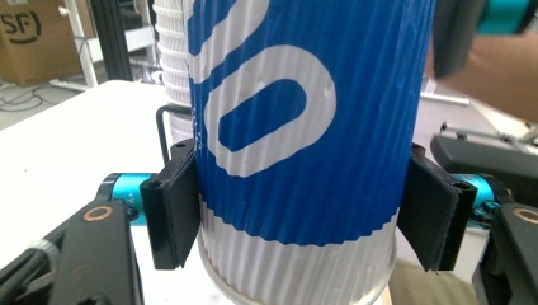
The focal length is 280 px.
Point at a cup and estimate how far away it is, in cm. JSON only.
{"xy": [298, 127], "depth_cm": 6.0}
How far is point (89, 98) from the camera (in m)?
0.55
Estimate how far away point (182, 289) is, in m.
0.24
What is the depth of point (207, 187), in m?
0.08
